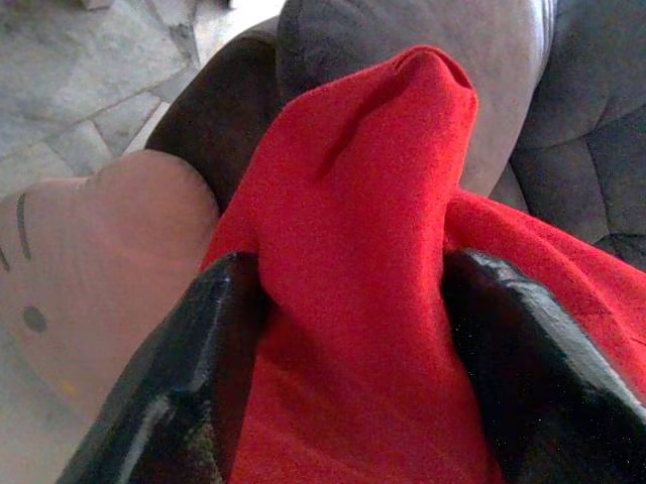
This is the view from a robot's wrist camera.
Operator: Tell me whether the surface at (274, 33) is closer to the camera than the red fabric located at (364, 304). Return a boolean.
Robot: False
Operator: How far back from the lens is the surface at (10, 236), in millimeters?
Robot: It's 443 millimeters away.
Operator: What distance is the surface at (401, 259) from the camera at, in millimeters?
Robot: It's roughly 77 millimeters from the lens.
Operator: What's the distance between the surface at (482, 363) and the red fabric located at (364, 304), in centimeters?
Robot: My estimate is 2.4 centimeters.
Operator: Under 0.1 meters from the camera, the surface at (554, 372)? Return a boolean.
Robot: True
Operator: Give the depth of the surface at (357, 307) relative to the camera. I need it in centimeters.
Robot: 7.9 centimeters from the camera.
